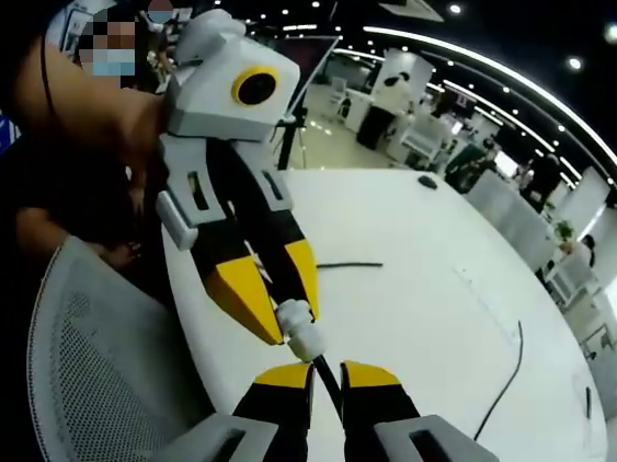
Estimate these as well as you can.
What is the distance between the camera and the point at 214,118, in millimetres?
115 millimetres.
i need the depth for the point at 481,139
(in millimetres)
4377 millimetres.
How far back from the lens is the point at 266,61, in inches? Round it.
4 inches.
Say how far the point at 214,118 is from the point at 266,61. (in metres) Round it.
0.04 metres.
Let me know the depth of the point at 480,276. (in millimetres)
507 millimetres.
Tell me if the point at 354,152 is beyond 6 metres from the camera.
No.
